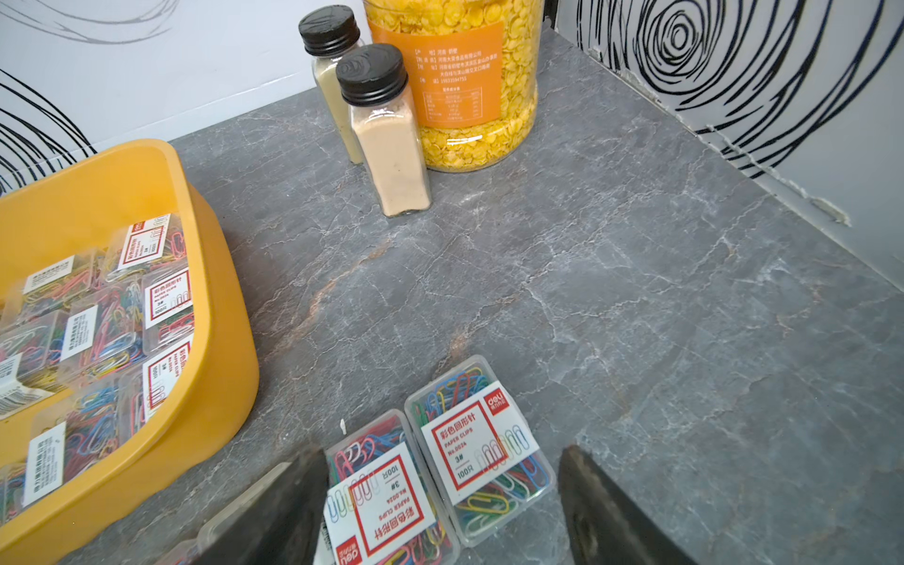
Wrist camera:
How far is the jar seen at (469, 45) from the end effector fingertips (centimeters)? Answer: 21.7
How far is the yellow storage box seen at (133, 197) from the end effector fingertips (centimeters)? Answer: 33.2
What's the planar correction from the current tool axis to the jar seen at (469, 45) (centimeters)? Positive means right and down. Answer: [1.5, -12.3]
